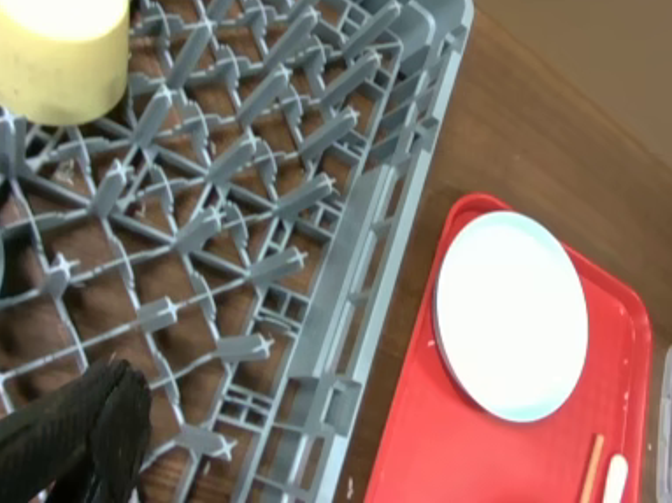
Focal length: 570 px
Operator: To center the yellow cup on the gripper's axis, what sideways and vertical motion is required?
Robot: left by 17.1 cm / up by 2.6 cm
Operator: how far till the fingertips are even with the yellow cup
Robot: 19.8 cm
